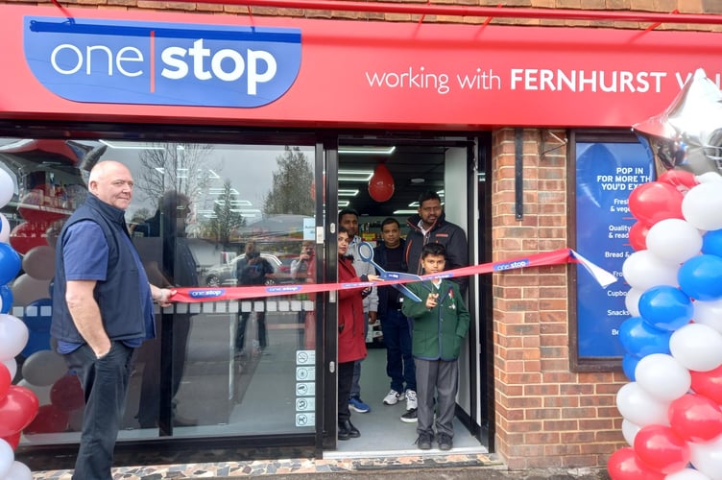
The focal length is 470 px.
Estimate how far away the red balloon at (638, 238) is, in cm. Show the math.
Edge pixels: (639, 221), (635, 251)
Actual size ≈ 17.9 cm
Size in pixels = √((639 − 635)² + (251 − 221)²) = 30 px
Distance from the camera = focal length × actual size ÷ size in pixels = 470 × 17.9 ÷ 30 = 280.4 cm
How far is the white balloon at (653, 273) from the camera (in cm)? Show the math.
Edge pixels: (622, 270), (677, 270)
Actual size ≈ 31.2 cm
Size in pixels = 677 − 622 = 55 px
Distance from the camera = focal length × actual size ÷ size in pixels = 470 × 31.2 ÷ 55 = 266.6 cm
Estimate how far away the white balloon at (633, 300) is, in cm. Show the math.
Edge pixels: (635, 288), (631, 315)
Actual size ≈ 16.5 cm
Size in pixels = √((635 − 631)² + (315 − 288)²) = 27 px
Distance from the camera = focal length × actual size ÷ size in pixels = 470 × 16.5 ÷ 27 = 287.2 cm
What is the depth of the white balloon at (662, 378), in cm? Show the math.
Edge pixels: (635, 378), (690, 378)
Actual size ≈ 29.2 cm
Size in pixels = 690 − 635 = 55 px
Distance from the camera = focal length × actual size ÷ size in pixels = 470 × 29.2 ÷ 55 = 249.5 cm
